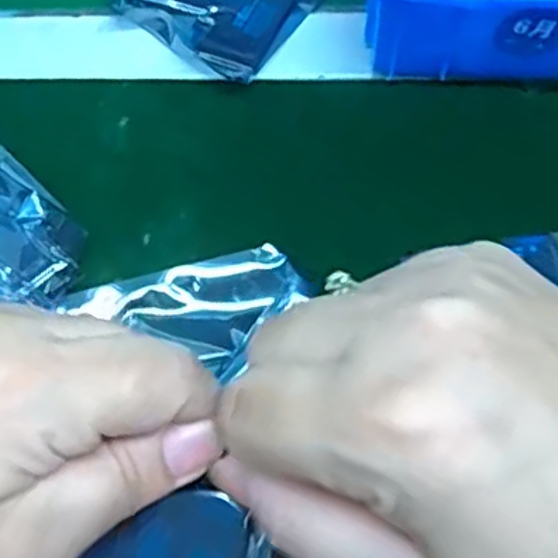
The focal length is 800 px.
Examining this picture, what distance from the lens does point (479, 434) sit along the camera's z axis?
0.466 feet

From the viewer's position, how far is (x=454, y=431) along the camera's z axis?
14.2cm

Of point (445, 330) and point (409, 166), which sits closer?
point (445, 330)

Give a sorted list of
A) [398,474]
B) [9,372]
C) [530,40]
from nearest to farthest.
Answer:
[398,474] < [9,372] < [530,40]

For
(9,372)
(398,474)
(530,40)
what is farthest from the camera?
(530,40)

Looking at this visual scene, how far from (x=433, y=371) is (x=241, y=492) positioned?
0.062m

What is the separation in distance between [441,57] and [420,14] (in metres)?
0.029

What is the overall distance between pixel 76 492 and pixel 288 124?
236 millimetres

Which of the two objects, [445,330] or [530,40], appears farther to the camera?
[530,40]

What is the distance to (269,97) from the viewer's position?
14.77 inches

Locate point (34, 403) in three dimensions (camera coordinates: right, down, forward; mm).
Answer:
(-50, 26, 162)

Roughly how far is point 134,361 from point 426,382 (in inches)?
2.55

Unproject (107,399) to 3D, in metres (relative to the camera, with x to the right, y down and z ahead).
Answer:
(-0.037, 0.026, 0.169)

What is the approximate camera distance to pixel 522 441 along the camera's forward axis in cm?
14.4

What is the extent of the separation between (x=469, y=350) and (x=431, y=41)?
231 millimetres

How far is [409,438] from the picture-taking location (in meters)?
0.142

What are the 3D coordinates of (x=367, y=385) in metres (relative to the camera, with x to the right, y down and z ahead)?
(0.016, 0.019, 0.148)

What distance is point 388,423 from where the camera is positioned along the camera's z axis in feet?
0.470

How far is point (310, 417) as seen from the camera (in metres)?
0.152

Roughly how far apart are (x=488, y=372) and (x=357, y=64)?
0.265 m

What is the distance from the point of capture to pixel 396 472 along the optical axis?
14.4 cm

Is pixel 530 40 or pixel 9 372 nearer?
pixel 9 372

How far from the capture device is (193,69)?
1.243 ft
